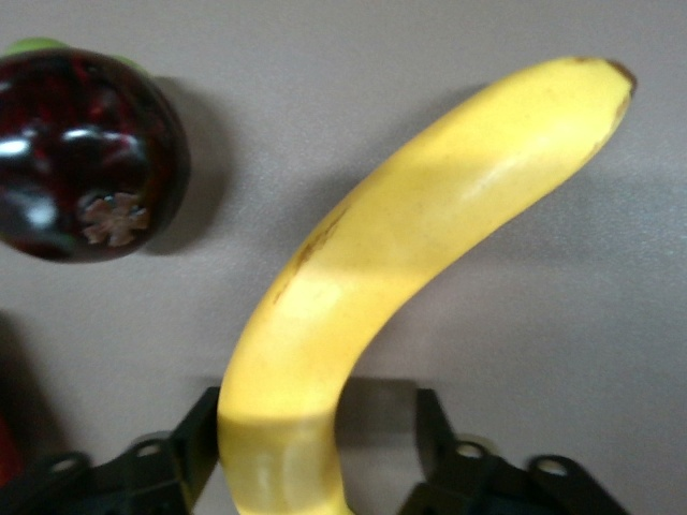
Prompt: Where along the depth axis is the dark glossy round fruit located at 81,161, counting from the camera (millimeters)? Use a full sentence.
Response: Measured from the camera, the dark glossy round fruit located at 81,161 is 101 millimeters away.

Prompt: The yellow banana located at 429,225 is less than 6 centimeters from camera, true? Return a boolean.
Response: false

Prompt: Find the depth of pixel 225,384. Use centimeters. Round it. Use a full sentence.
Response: From the lens, pixel 225,384 is about 13 centimeters away.

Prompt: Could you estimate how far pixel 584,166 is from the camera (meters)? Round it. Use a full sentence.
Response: The range from the camera to pixel 584,166 is 0.14 meters.

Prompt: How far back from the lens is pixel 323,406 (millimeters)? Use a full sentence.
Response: The camera sees pixel 323,406 at a depth of 126 millimeters.

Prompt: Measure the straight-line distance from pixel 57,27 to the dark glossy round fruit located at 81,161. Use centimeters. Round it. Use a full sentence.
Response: The estimated distance from the dark glossy round fruit located at 81,161 to pixel 57,27 is 8 centimeters.

